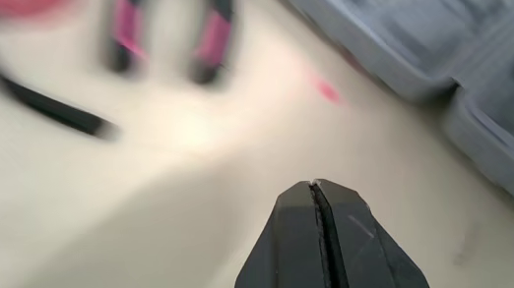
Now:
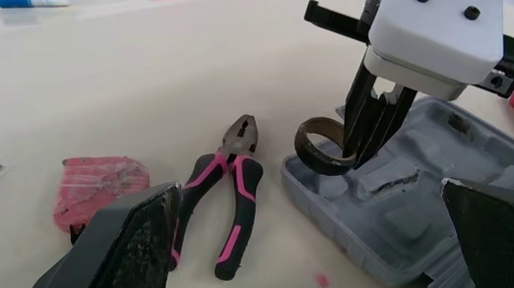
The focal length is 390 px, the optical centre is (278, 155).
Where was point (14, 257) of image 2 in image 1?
out of view
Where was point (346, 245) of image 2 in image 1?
[353, 46]
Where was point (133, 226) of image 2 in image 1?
on the gripper
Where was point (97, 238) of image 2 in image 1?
on the gripper
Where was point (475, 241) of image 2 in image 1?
on the gripper
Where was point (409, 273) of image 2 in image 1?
[433, 76]
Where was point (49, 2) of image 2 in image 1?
out of view
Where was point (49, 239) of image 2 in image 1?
out of view
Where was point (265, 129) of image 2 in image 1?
out of view
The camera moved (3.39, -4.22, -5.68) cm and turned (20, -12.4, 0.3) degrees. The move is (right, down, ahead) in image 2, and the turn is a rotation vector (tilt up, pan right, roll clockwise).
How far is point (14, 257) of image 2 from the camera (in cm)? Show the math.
In image 1: out of view, so can't triangulate
Depth: about 21.7 cm
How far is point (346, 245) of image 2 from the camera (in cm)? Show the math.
In image 1: (353, 46)
Lens distortion: small
Corrected for the turn = (353, 46) rotated by (-20, 12.4, -0.3) degrees = (442, 182)
Parallax in x = 442 - 346 = 96 px
Pixels from centre = 442 - 278 = 164 px
Depth = (focal length * move right - pixels from centre * move ahead) / parallax = (390 * 3.39 - 164 * (-5.68)) / 96 = (1322.1 - (-931.52)) / 96 = 2253.62 / 96 = 23.5 cm
